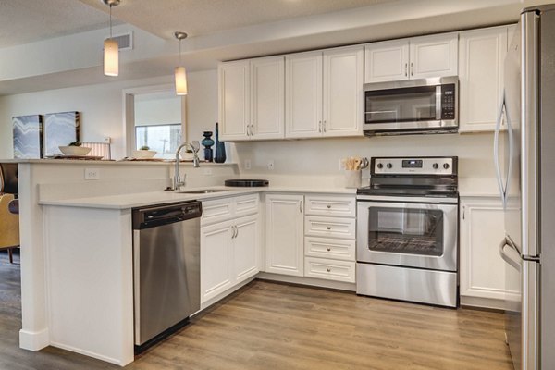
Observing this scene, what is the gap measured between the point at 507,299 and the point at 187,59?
3.49 m

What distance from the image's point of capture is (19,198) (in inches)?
89.6

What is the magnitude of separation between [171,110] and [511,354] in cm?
751

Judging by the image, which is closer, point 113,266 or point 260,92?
point 113,266

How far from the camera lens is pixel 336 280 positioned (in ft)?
11.0

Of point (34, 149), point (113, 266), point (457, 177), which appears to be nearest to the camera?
point (113, 266)

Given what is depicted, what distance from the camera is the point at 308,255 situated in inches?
136

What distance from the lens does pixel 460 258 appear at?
116 inches

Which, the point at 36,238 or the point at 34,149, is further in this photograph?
the point at 34,149

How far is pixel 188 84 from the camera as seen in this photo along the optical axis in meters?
4.62

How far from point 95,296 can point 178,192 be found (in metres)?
1.13

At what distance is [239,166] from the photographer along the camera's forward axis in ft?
14.4

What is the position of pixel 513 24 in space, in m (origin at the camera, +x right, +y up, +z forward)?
(1.83, 1.24, 2.94)

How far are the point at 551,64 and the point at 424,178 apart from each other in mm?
1914

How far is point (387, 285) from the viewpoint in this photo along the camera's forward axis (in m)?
3.12

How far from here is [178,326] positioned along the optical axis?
8.48 feet

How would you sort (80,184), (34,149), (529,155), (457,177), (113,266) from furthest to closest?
(34,149) > (457,177) > (80,184) > (113,266) > (529,155)

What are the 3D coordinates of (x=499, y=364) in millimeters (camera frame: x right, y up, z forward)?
(1232, -996, 2096)

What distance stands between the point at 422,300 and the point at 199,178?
2297mm

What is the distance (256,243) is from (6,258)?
3165 millimetres

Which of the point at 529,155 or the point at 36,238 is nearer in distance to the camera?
the point at 529,155

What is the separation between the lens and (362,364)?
6.91 ft

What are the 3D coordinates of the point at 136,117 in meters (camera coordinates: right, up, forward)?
(-3.21, 1.55, 8.62)
